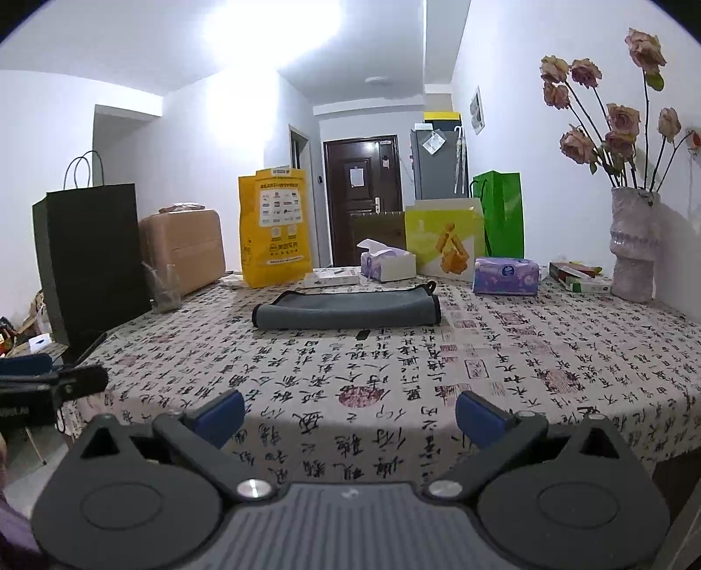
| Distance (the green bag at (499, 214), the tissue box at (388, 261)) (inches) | 12 |
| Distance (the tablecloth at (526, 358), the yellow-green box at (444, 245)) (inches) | 18 |
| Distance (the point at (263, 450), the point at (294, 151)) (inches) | 162 |
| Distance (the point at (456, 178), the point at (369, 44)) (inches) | 66 |
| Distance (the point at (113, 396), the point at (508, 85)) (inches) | 79 |
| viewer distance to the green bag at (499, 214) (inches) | 28 |
